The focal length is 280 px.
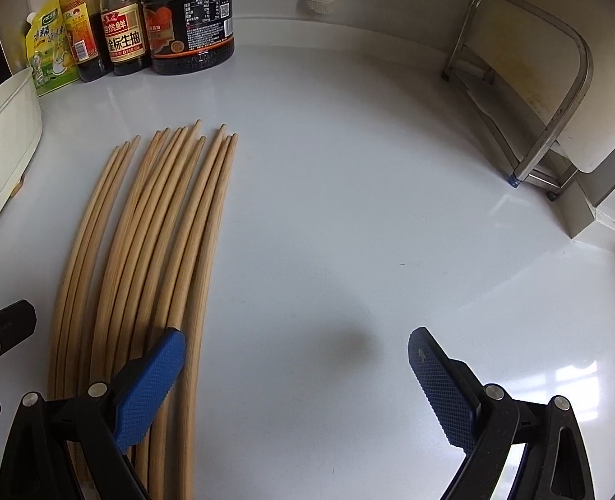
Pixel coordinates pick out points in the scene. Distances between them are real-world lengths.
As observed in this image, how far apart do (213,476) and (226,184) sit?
15.9cm

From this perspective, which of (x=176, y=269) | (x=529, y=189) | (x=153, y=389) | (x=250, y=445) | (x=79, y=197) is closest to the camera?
(x=153, y=389)

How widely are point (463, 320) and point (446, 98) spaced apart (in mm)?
277

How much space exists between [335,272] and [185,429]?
106 mm

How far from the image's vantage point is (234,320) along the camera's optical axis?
0.406 feet

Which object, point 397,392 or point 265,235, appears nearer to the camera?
point 397,392

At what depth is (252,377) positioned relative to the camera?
0.112 metres

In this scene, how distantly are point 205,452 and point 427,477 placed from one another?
10.7cm

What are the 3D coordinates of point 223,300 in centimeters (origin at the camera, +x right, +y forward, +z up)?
(-4.0, 12.8, -2.4)

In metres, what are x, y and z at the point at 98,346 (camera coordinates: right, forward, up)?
(-0.099, 0.097, -0.045)

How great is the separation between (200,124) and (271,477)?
226mm

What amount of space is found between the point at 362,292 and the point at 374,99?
0.201 m

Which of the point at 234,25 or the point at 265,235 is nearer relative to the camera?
the point at 265,235

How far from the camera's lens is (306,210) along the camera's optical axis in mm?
159

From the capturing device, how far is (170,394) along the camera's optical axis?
0.102m

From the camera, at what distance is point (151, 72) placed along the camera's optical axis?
245mm

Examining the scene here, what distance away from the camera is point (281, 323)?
12.6cm

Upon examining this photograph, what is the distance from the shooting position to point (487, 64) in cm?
27.7

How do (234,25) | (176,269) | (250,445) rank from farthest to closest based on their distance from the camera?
1. (234,25)
2. (176,269)
3. (250,445)

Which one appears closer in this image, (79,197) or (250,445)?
(250,445)

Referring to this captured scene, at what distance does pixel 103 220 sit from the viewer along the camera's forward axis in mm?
138

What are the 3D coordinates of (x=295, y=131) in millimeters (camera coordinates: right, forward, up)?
(-8, 196, 89)

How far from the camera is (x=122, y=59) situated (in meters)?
0.222
